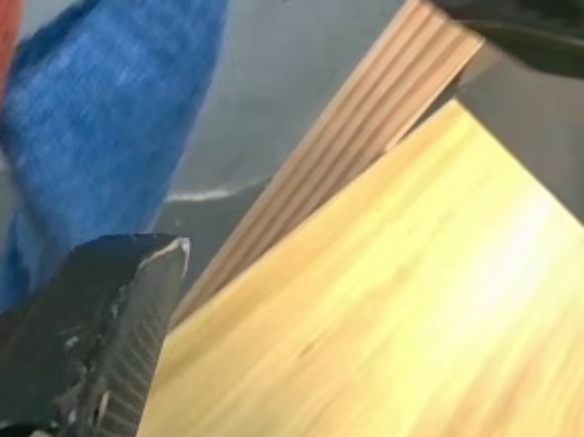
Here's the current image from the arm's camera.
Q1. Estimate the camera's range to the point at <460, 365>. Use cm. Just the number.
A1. 35.7

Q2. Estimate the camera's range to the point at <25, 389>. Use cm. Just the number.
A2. 6.3

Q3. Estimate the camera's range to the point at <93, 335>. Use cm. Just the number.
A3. 7.0

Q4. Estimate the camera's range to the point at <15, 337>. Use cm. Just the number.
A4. 7.0

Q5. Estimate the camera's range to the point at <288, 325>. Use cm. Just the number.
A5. 34.3

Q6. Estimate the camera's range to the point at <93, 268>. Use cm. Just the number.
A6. 8.0

